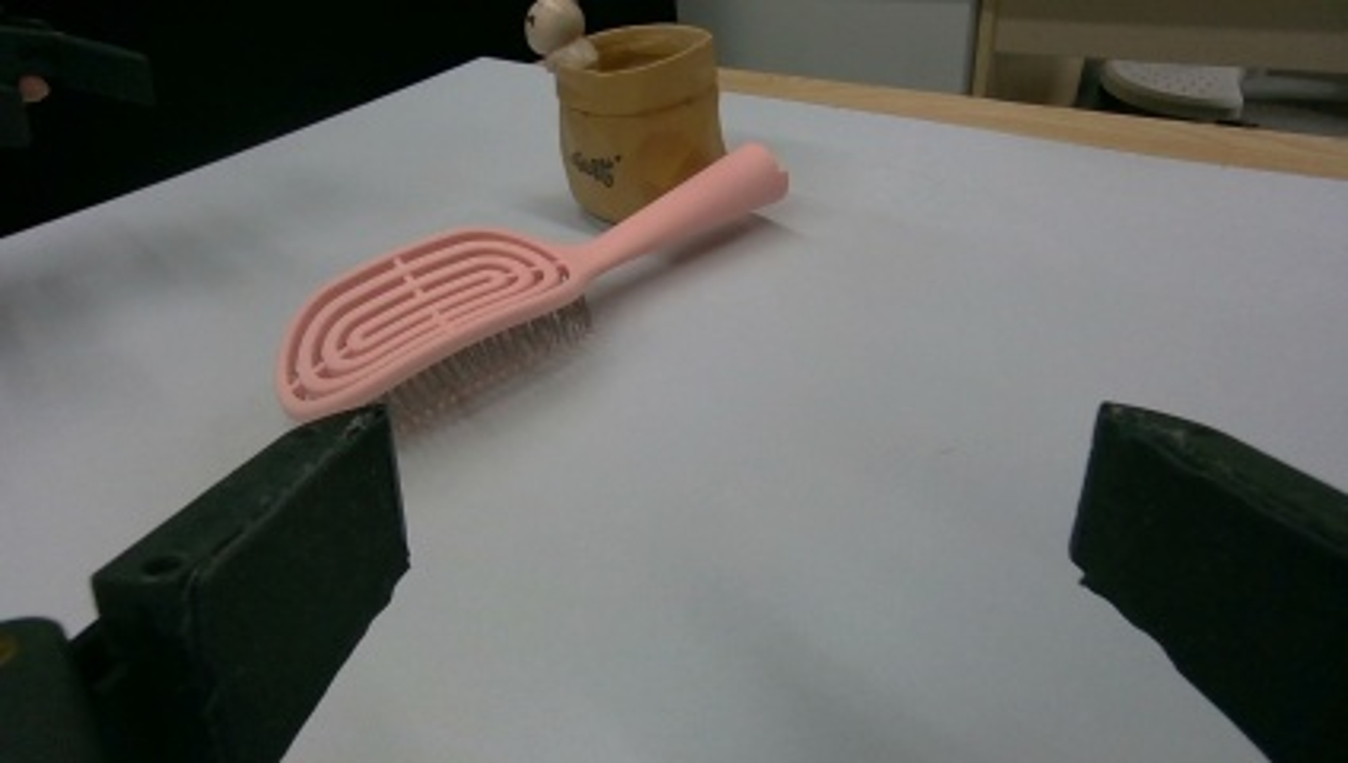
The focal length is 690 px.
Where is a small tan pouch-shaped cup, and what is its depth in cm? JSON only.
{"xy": [637, 122], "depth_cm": 30.0}
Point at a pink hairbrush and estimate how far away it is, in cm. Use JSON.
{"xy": [478, 294], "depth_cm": 25.2}
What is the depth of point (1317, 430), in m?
0.19
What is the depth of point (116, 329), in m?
0.35
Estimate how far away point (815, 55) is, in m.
1.49
